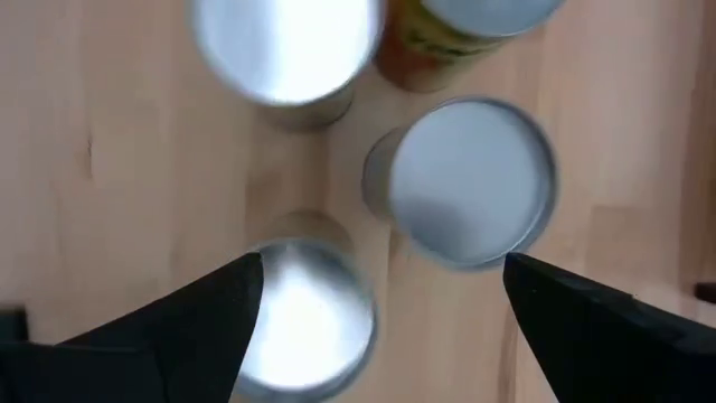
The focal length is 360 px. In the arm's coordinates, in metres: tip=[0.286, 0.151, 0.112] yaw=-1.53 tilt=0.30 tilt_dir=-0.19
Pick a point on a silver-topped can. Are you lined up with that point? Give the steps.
Silver-topped can: at (286, 48)
Where the gripper would land: (358, 219)
Gap right in the image ≈ -0.033 m
Gap up in the image ≈ 0.072 m
Image right, in the arm's axes = (cos(yaw), sin(yaw)) = (cos(-1.53), sin(-1.53)) = (0.041, -0.999)
Image up, in the arm's axes = (-sin(yaw), cos(yaw)) = (0.999, 0.041)
Move = gap right × image right + gap up × image up = -0.033 × (0.041, -0.999) + 0.072 × (0.999, 0.041) = (0.071, 0.036) m
New position = tip + move = (0.286, 0.151) + (0.071, 0.036) = (0.357, 0.187) m
Length of the move = √(0.071² + 0.036²) = 0.080 m
Lined up (within 0.02 m)? 0.080 ≥ 0.02, so no
